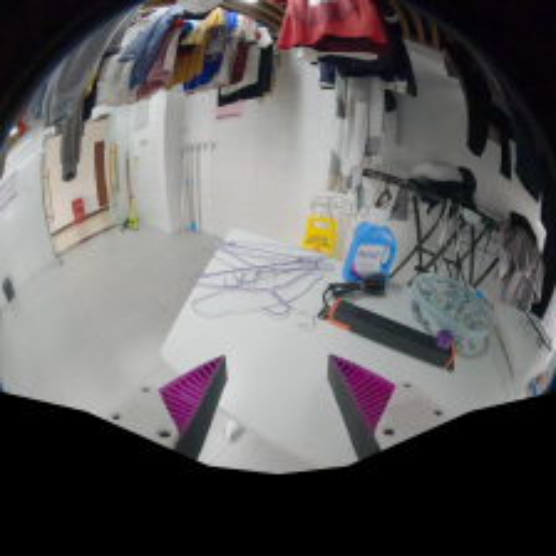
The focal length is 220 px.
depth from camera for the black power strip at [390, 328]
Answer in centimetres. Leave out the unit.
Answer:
41.8
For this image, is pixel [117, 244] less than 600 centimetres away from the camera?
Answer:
yes
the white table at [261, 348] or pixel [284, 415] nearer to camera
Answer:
pixel [284, 415]
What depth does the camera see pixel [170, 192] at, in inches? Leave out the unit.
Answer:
89.1
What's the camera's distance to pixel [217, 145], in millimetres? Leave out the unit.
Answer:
1883
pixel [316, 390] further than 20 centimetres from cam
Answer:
yes
